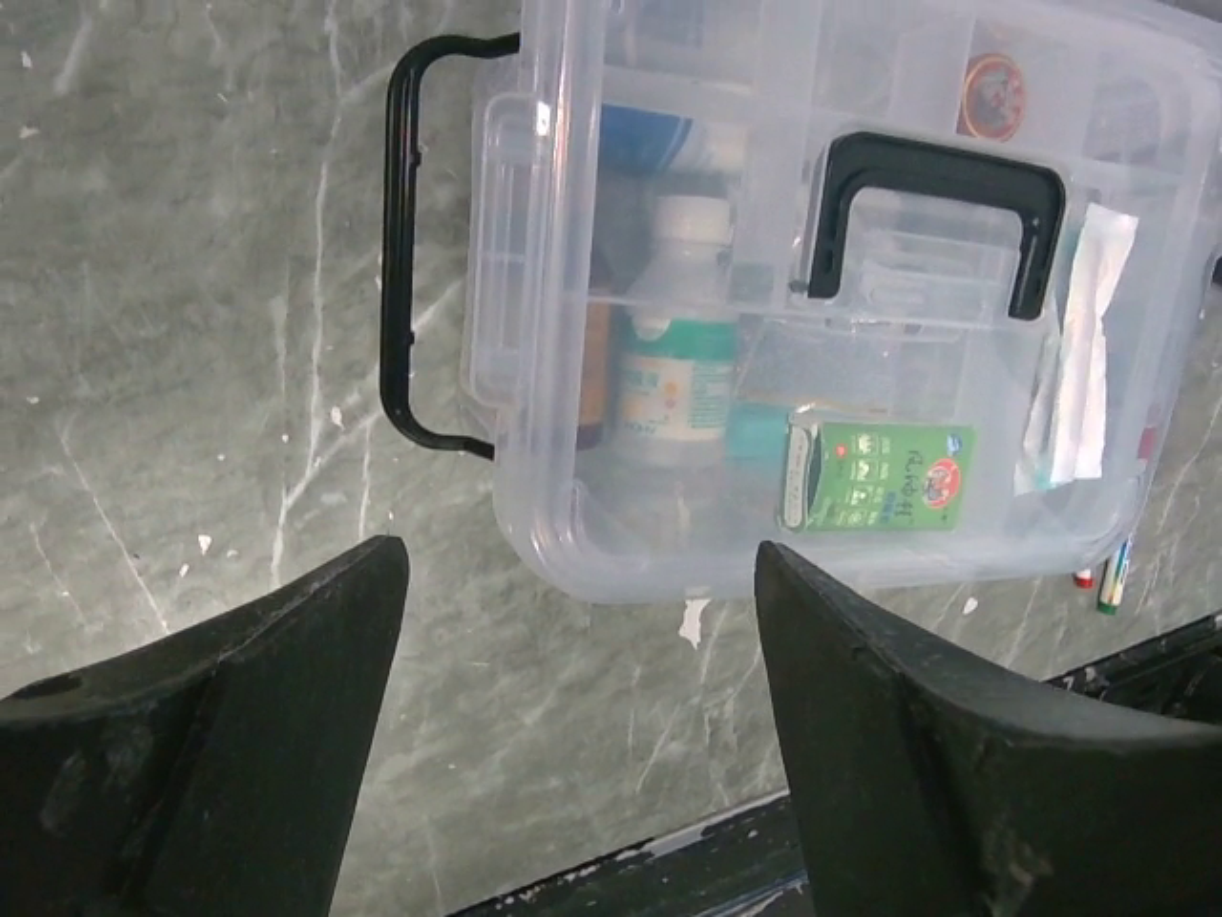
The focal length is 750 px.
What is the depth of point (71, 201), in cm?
23.7
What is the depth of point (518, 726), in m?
0.34
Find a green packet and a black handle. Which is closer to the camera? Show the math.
Green packet: pixel (854, 476), depth ≈ 21.3 cm
Black handle: pixel (405, 157), depth ≈ 26.7 cm
Compare the depths: 21.3 < 26.7
Closer: green packet
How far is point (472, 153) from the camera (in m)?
0.28
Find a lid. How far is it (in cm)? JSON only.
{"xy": [927, 386], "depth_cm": 21.1}
